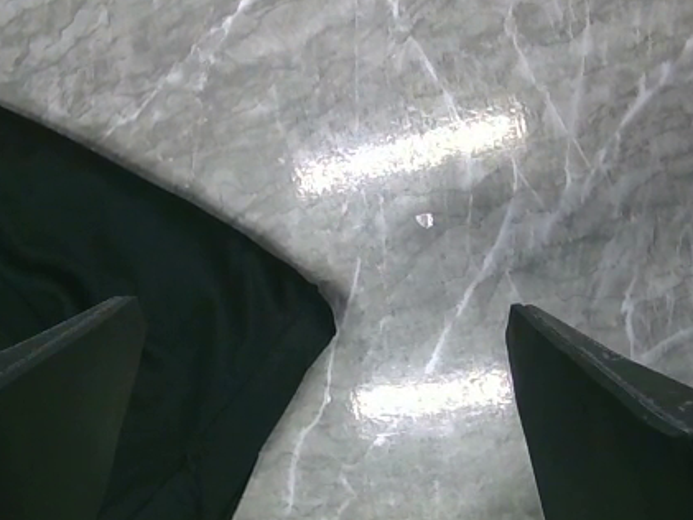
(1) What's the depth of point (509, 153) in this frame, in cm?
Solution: 26 cm
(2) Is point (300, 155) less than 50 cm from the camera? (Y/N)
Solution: Y
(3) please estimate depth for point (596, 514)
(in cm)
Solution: 10 cm
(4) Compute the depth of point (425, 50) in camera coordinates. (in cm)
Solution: 26 cm
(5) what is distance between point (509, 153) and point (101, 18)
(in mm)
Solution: 199 mm
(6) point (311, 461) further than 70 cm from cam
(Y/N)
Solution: N
